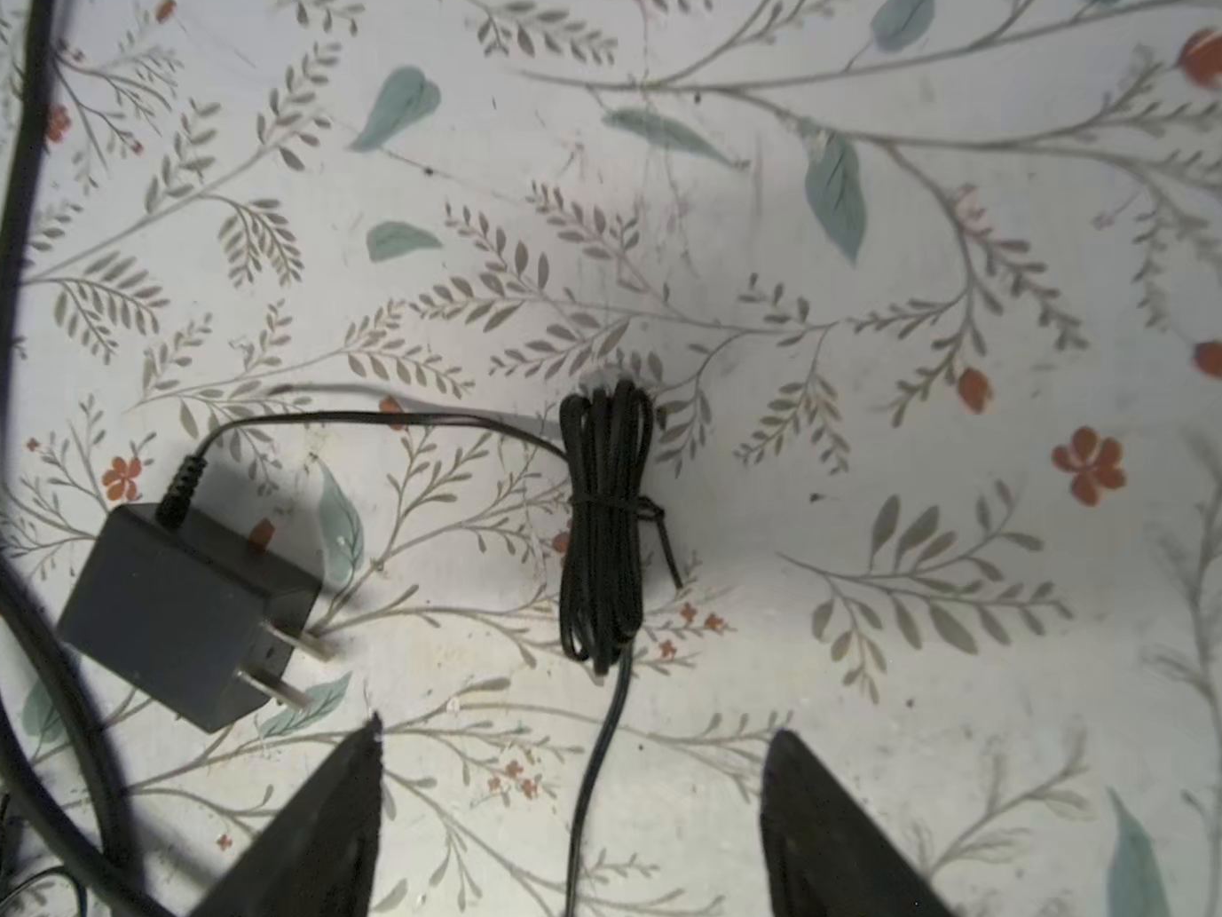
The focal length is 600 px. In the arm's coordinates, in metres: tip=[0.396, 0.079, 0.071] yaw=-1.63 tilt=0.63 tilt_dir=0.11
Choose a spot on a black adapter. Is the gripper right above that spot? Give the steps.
Black adapter: pixel (186, 615)
Where the gripper would land: (593, 675)
Error right in the picture ~ -0.098 m
Error up in the picture ~ 0.014 m
Picture right, in the arm's axes = (cos(yaw), sin(yaw)) = (cos(-1.63), sin(-1.63)) = (-0.059, -0.998)
Picture up, in the arm's axes = (-sin(yaw), cos(yaw)) = (0.998, -0.059)
Move = error right * picture right + error up * picture up = -0.098 * (-0.059, -0.998) + 0.014 * (0.998, -0.059) = (0.020, 0.097) m
New position = tip + move = (0.396, 0.079) + (0.020, 0.097) = (0.416, 0.176) m
Length of the move = sqrt(0.020**2 + 0.097**2) = 0.099 m
Lined up (within 0.02 m)? 0.099 >= 0.02, so no
